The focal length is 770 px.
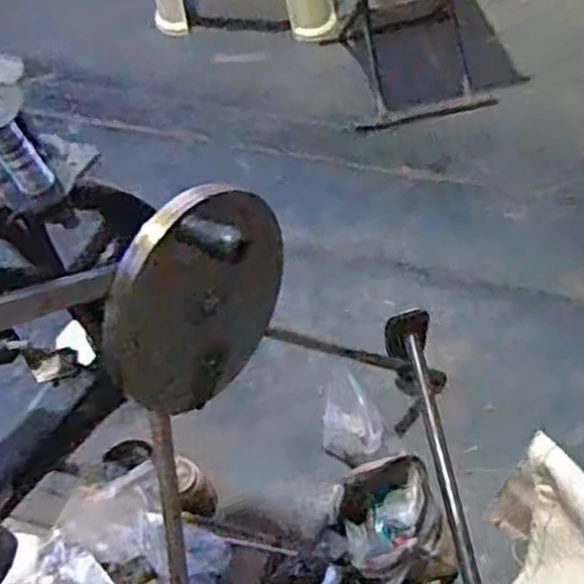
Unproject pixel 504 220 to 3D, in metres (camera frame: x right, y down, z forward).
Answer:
(0.303, -0.098, 1.070)

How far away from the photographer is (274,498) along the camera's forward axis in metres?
0.869

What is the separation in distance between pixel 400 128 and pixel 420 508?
644 mm

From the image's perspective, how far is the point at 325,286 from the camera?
101.2 cm

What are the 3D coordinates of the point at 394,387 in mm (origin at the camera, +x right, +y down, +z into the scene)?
(127, 118, 921)

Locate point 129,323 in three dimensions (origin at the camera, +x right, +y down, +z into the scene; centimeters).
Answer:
(-9.8, 2.3, 50.4)

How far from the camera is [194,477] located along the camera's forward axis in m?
0.817

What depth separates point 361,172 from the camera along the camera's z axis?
1.135 m

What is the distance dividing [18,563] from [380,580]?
354 mm

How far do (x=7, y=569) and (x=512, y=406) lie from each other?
565 millimetres

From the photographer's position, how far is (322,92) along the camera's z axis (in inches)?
49.16

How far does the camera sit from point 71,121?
3.987 ft

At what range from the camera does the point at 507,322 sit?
0.921m

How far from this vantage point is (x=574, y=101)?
121.0 centimetres

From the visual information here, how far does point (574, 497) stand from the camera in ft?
1.419

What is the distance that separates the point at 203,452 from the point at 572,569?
1.738ft

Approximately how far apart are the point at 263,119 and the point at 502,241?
423 mm
